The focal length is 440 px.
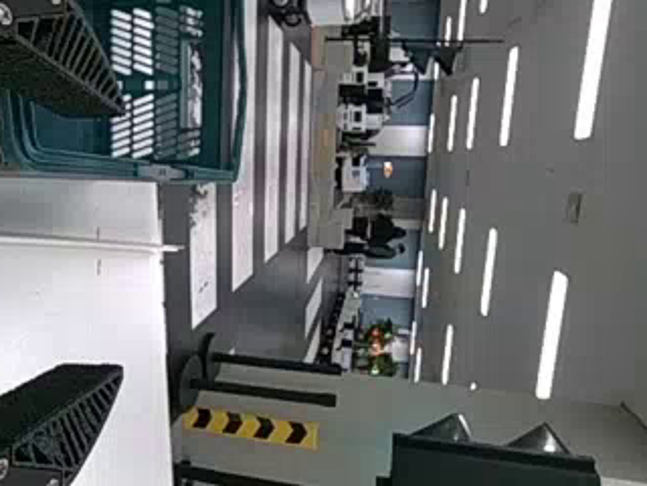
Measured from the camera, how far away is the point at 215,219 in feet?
9.386

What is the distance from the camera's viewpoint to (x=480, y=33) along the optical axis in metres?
7.823

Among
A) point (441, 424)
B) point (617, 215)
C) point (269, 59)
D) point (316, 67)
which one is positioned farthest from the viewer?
point (316, 67)

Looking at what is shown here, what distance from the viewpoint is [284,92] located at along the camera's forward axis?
14.872 ft

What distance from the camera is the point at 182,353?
8.196ft

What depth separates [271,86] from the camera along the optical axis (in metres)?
4.034

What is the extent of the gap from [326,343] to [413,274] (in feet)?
15.355

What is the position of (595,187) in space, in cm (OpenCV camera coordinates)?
(208.9, -43.2, 354.9)

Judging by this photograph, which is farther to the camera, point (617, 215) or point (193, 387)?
point (617, 215)

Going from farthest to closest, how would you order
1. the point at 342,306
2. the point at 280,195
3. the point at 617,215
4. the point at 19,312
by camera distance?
the point at 342,306 → the point at 280,195 → the point at 617,215 → the point at 19,312

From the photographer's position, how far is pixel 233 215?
322.5cm

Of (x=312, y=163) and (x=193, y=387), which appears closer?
(x=193, y=387)

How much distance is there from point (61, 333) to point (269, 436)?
89.52 inches

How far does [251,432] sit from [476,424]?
4.313 ft

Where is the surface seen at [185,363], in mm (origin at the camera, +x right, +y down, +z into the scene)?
(-818, 709, 2522)

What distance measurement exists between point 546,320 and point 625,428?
1.648 meters

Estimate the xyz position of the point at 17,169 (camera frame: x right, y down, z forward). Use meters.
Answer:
(-0.126, -0.031, 0.169)

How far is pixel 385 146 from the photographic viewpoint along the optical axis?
12844mm

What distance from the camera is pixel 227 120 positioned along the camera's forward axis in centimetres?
44.3

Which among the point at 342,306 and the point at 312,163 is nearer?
the point at 312,163

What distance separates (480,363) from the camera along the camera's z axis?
21.456 ft

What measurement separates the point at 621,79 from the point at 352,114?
5876 mm

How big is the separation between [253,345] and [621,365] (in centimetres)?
279.2
